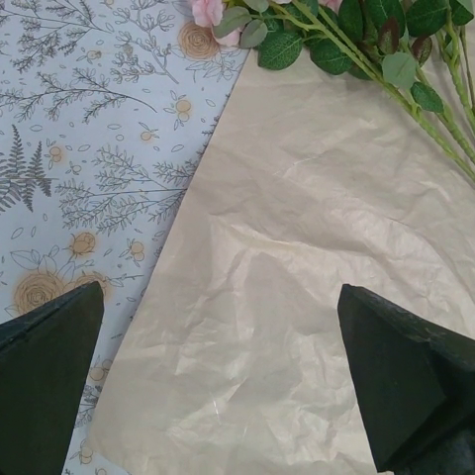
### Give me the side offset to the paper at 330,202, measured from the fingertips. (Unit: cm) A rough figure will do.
right 9 centimeters

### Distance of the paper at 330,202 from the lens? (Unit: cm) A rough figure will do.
36 centimeters

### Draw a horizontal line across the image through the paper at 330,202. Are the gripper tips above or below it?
below

